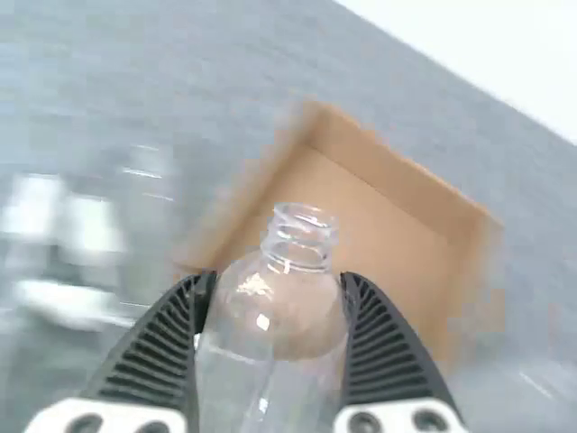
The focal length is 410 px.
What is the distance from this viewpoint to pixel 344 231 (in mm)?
335

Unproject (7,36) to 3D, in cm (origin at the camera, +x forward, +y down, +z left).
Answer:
(31.7, -14.2, 22.8)

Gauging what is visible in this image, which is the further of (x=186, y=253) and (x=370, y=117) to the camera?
(x=370, y=117)

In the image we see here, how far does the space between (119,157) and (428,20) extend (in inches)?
13.84

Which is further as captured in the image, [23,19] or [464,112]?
[464,112]

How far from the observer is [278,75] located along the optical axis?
0.38 m

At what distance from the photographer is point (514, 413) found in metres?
0.29

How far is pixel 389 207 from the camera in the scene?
355 millimetres

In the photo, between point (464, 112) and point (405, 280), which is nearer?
point (405, 280)

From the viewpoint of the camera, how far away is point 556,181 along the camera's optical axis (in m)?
0.43

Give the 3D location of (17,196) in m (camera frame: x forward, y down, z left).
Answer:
(0.268, -0.014, 0.184)

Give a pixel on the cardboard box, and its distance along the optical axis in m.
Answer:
(388, 225), 0.347 m

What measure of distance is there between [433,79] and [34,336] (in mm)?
429

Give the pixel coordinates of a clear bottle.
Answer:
[279,316]

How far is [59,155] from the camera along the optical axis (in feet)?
0.94

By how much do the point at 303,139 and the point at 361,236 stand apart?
0.327 feet

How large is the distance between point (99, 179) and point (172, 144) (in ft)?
0.19

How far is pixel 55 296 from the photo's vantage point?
0.25 meters

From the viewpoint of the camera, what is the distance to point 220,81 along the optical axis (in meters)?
0.36
